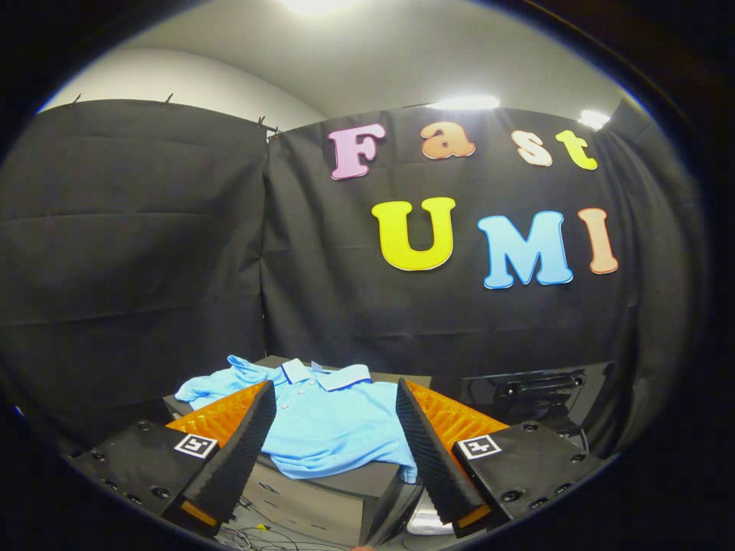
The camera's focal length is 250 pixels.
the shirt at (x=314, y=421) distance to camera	24.9 centimeters
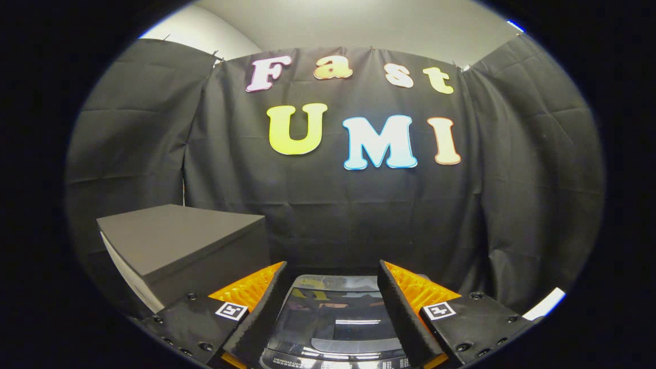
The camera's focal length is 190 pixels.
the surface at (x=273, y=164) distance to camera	90.4 centimeters
